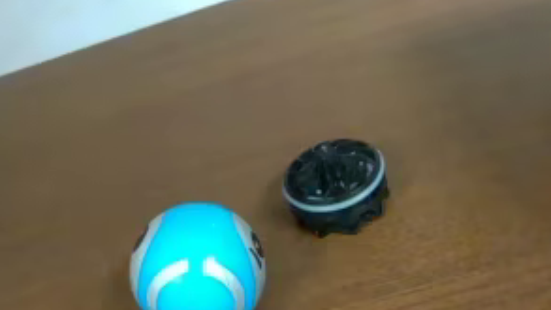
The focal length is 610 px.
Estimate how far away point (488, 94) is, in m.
0.351
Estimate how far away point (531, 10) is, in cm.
40.3
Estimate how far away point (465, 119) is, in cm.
34.2
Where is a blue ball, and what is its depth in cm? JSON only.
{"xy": [198, 269], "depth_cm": 25.0}
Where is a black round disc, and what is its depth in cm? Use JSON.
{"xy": [335, 185], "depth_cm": 30.4}
